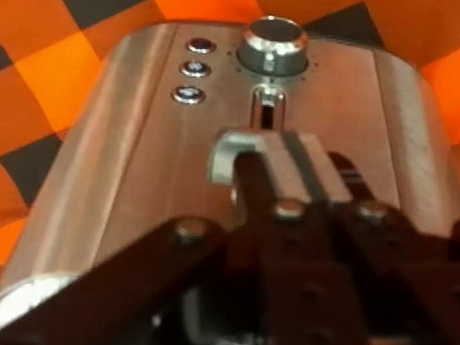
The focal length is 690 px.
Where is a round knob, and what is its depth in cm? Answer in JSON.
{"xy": [273, 56], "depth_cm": 25.2}
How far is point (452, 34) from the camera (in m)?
0.288
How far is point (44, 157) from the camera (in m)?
0.365
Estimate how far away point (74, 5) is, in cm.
32.3
